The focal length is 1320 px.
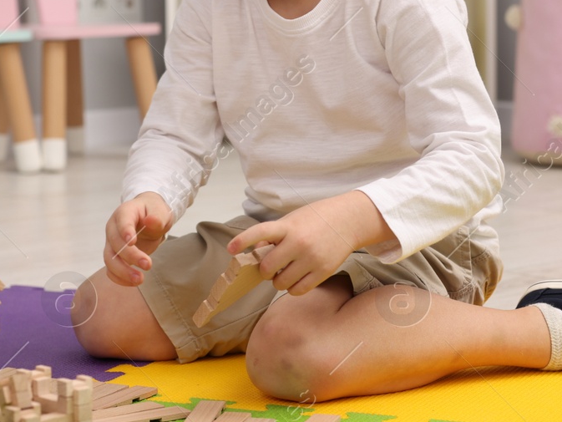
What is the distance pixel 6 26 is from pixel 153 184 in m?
1.53

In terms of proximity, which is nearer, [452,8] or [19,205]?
[452,8]

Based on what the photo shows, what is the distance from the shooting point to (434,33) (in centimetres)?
98

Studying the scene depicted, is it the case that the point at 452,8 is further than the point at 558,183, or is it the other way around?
the point at 558,183

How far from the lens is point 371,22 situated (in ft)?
3.37

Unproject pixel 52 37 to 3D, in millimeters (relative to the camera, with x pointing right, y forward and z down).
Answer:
(-408, 2335, -309)

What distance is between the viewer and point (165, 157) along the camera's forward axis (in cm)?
108

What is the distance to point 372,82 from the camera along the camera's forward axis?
103cm

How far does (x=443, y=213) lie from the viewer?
0.93 meters

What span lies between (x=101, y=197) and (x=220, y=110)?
923mm

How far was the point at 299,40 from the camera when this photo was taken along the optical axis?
1045 mm

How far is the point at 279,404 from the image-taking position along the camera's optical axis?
96 centimetres

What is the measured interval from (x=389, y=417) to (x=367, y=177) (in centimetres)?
21

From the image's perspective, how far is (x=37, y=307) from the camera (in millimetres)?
1267

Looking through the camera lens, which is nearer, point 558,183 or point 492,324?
point 492,324

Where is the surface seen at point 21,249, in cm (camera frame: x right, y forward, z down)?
(-31, 157, 5)

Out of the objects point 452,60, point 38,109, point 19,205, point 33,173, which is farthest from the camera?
point 38,109

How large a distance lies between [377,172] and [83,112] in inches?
66.2

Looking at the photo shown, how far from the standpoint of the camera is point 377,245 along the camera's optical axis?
0.93 meters

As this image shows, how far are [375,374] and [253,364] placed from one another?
0.09 metres

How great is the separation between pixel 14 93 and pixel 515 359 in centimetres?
148

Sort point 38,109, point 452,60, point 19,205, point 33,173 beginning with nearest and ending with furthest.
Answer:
point 452,60, point 19,205, point 33,173, point 38,109

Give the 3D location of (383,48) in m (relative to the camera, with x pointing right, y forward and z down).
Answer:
(0.08, 1.03, -0.13)
